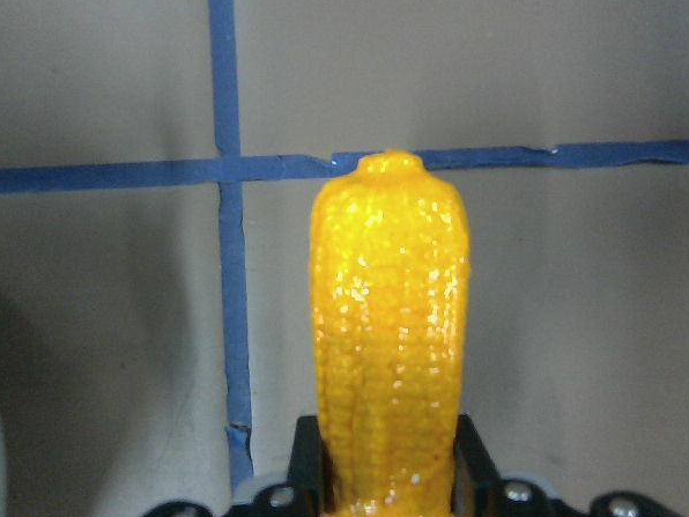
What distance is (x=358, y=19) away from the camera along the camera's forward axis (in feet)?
0.681

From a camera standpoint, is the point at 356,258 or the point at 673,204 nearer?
the point at 356,258

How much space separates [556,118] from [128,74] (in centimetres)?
17.0

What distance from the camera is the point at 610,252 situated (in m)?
0.213

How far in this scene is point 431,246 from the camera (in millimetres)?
142

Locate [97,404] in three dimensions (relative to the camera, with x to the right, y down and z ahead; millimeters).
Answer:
(-101, 60, 219)

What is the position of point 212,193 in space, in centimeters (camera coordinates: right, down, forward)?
(-5.3, -2.6, 21.3)

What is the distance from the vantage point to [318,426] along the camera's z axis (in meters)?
0.147

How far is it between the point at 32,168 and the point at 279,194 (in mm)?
99

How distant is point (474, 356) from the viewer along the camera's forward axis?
21.6 cm

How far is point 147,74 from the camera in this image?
0.690ft

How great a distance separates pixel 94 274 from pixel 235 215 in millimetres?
62

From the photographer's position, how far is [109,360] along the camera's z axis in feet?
0.716

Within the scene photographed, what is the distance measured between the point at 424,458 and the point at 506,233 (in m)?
0.103

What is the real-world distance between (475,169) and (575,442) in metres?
0.118

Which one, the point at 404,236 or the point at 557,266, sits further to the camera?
the point at 557,266

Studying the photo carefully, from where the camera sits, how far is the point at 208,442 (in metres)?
0.220

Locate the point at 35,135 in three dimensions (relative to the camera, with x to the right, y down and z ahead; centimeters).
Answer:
(-12.3, -4.9, 21.2)

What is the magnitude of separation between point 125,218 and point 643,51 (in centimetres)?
21.5

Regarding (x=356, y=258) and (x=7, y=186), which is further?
(x=7, y=186)

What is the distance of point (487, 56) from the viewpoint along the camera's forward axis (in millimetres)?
208
